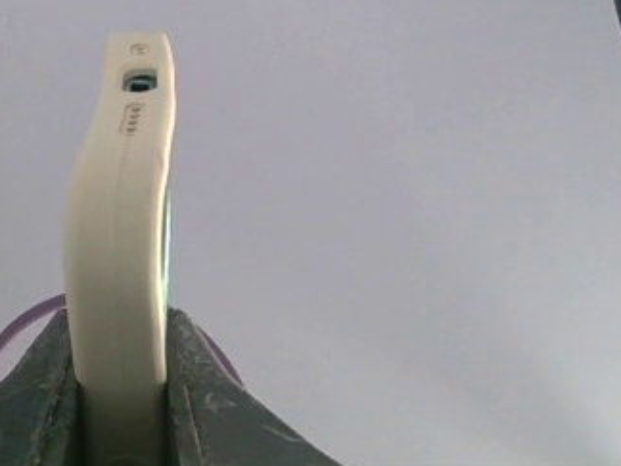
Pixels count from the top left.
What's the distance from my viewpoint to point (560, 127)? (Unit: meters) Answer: 0.910
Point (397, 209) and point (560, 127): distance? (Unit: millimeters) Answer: 188
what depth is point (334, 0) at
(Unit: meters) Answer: 0.855
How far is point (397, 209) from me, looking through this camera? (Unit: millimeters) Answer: 878
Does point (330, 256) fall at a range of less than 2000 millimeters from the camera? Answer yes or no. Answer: Yes
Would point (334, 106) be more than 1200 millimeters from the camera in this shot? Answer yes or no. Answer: No
